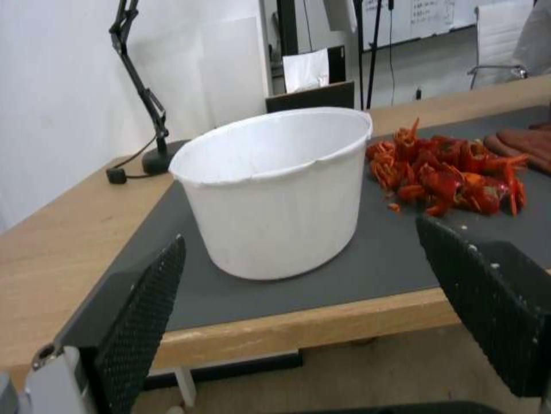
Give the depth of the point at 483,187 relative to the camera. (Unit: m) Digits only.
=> 0.311
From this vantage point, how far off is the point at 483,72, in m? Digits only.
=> 1.988
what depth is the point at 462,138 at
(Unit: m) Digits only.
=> 0.519
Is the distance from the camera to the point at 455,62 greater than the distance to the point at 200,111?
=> Yes.
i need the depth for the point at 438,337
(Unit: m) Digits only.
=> 1.130
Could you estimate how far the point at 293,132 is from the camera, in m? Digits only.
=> 0.414
